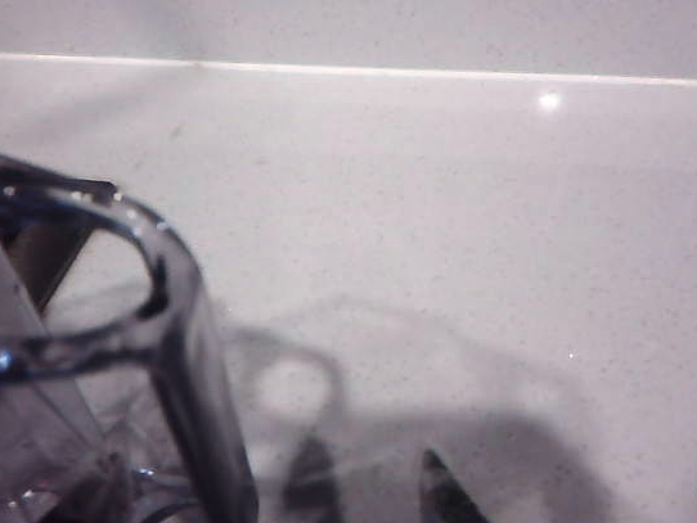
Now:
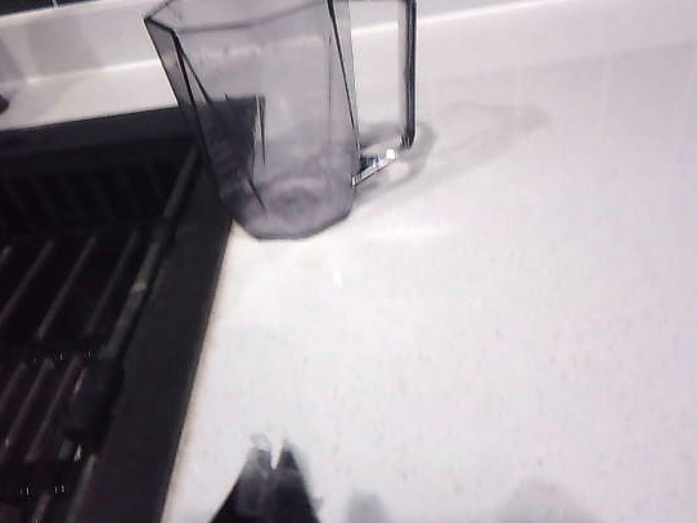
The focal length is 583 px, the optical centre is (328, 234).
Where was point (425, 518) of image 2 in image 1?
out of view
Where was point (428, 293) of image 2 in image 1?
out of view
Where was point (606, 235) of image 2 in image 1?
out of view
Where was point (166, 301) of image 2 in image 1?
out of view
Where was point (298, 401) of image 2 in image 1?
out of view
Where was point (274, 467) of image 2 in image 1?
on the gripper
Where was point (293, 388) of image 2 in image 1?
out of view
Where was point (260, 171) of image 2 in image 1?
out of view
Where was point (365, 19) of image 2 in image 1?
[342, 59]
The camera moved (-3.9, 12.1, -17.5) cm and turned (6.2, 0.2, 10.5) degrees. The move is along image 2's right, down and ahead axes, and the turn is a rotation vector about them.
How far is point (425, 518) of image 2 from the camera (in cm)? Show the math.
Match in image 1: out of view, so can't triangulate
Depth ≈ 15.6 cm
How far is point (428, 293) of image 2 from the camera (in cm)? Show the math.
Match in image 1: out of view, so can't triangulate
Depth ≈ 22.7 cm
